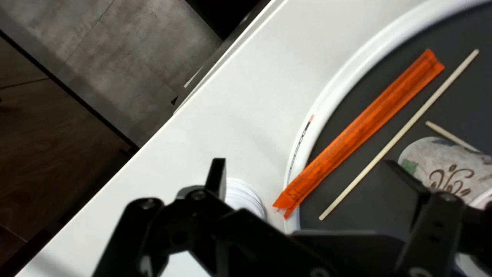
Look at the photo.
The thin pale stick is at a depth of 28.2 centimeters.
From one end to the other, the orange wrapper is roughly 21.1 centimeters.
